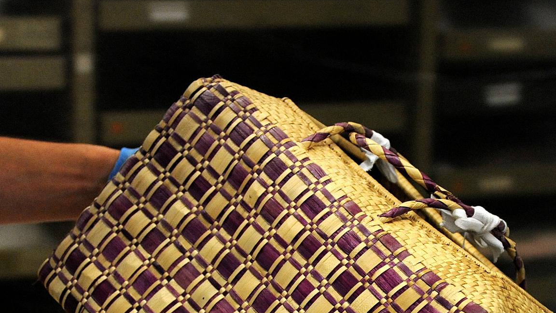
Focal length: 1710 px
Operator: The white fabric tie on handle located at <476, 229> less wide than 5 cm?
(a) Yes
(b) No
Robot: a
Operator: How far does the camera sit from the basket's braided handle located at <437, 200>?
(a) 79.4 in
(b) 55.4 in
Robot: b
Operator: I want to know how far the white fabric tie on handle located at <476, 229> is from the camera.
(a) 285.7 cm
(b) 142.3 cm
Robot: b
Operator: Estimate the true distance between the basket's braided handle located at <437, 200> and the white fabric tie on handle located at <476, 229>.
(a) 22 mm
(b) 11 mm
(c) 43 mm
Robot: c
